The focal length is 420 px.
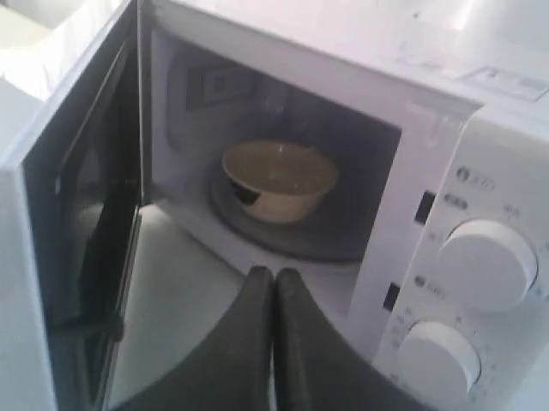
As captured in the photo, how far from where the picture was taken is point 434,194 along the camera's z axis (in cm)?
23.0

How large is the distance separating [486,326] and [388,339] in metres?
0.07

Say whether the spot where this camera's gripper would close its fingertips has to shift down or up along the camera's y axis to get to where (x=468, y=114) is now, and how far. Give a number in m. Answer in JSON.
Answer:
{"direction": "up", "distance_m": 0.068}

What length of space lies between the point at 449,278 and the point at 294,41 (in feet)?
0.55

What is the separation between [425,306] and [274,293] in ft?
0.61

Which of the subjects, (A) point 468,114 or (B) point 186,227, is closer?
(A) point 468,114

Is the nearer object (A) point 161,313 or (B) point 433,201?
(B) point 433,201

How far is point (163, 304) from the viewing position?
40.7 centimetres

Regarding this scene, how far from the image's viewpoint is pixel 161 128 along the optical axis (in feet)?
1.37

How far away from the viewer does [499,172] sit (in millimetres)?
201

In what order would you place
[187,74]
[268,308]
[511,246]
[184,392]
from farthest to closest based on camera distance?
[187,74]
[511,246]
[268,308]
[184,392]

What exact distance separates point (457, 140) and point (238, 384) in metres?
0.18

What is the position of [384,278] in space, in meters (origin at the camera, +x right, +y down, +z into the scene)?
(0.070, 0.057, 0.266)

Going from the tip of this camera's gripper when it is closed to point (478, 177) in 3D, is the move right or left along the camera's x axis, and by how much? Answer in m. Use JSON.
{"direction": "right", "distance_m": 0.101}

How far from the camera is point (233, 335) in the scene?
8.1 centimetres

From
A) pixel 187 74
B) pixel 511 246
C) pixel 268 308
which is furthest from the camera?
pixel 187 74

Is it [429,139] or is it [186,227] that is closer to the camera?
[429,139]

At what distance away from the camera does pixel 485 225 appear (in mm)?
211

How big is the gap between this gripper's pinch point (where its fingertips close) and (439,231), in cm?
14.5

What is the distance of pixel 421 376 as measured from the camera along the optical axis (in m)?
0.26

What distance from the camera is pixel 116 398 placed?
1.062ft

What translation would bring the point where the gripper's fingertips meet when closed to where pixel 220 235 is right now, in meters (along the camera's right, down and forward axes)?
(-0.050, 0.014, 0.281)

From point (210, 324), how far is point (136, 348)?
66 mm

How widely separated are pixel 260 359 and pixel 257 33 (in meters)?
0.25

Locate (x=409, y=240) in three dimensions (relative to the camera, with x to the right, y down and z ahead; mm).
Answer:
(79, 31, 248)

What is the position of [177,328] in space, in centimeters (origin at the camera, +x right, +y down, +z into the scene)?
(-8.7, 12.9, 38.7)

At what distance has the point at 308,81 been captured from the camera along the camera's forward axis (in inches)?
10.51
